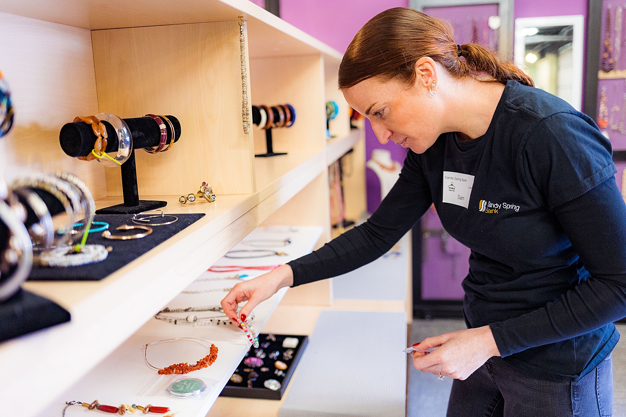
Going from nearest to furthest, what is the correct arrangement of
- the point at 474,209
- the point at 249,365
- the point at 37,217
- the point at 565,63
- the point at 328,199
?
the point at 37,217
the point at 474,209
the point at 249,365
the point at 328,199
the point at 565,63

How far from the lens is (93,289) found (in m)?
0.48

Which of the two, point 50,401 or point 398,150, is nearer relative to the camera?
point 50,401

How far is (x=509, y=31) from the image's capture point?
2.97m

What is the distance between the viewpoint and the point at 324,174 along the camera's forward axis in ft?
6.20

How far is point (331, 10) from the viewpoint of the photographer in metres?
3.26

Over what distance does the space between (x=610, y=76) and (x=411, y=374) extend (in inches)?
79.4

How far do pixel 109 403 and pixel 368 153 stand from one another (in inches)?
108

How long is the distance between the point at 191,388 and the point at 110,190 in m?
0.42

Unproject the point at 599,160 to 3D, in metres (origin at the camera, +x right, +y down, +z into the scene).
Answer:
(0.46, -0.08, 0.83)

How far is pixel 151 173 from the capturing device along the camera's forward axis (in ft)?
3.32

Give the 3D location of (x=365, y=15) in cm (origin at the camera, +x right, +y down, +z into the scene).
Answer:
(33, -121, 324)

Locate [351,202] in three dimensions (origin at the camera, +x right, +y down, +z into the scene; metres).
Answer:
(0.25, -0.04, 3.31)

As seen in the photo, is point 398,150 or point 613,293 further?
point 398,150

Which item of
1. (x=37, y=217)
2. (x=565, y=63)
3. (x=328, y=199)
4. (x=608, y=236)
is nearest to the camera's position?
(x=37, y=217)

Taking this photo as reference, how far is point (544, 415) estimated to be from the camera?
1.01 metres

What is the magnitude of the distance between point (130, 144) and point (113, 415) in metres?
0.44

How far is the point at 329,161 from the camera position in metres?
1.97

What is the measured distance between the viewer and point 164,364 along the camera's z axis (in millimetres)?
1006

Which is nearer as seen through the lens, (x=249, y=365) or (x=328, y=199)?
(x=249, y=365)

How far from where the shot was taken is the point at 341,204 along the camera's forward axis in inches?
112

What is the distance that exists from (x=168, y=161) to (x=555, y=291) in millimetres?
784

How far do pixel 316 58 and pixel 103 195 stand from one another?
1.04 metres
